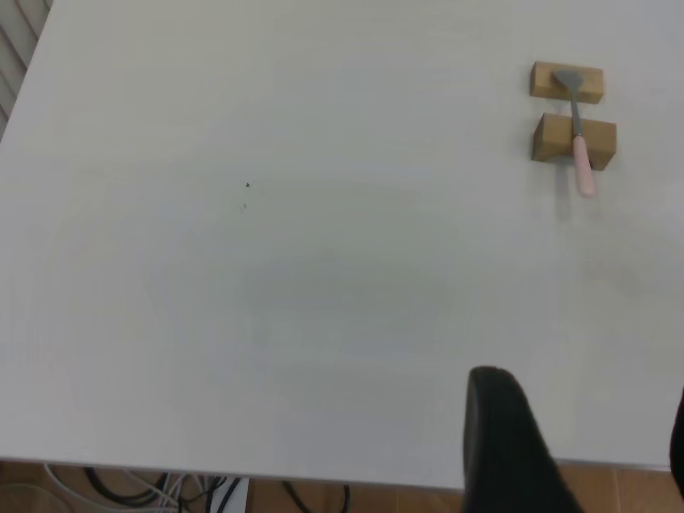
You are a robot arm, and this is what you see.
The spoon located at (578, 140) — depth?
That's 21.7 inches.

From this vantage point, how far off is point (488, 218)?
Roughly 21.8 inches from the viewpoint.

How far does the camera sit from point (106, 454)?
Roughly 18.2 inches from the viewpoint.

How far is point (171, 199) from me, looking through this camera?
About 22.0 inches.

Between point (270, 391) and point (310, 99), which is further from where the shot was taken?
Point (310, 99) sits farther back.

10 inches: is point (135, 18) farther than that from the camera?
Yes

